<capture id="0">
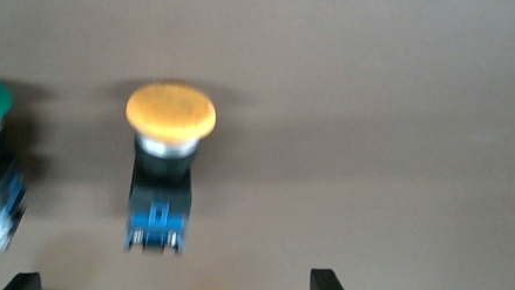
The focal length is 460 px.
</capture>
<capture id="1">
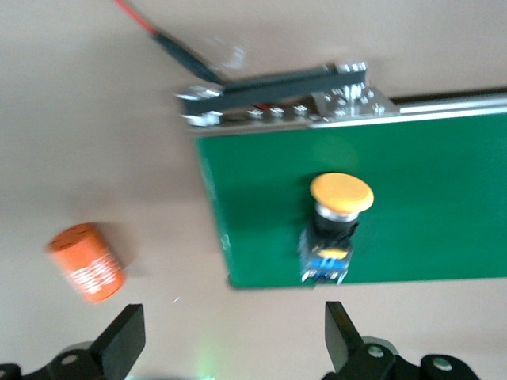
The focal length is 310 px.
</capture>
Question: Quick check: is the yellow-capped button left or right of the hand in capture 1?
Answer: Right.

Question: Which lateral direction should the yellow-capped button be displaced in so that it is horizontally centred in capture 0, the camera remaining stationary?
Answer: Right.

